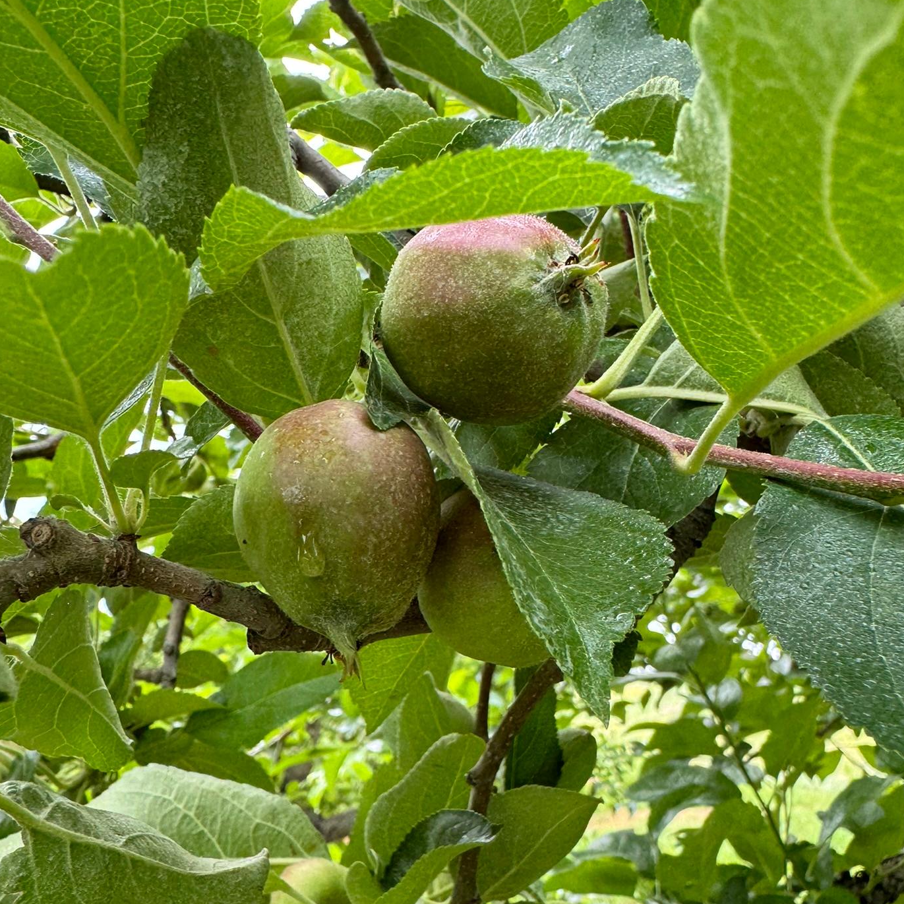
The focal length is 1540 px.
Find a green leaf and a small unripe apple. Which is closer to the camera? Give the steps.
Green leaf: pixel (437, 198), depth ≈ 20.3 cm
Small unripe apple: pixel (338, 521), depth ≈ 23.8 cm
Depths: 20.3 < 23.8
Answer: green leaf
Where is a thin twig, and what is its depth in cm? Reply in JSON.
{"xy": [471, 862], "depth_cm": 36.8}
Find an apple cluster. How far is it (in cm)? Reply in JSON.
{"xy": [384, 482], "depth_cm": 24.1}
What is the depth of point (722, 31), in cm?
18.4
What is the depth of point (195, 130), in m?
0.242
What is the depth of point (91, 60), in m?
0.242
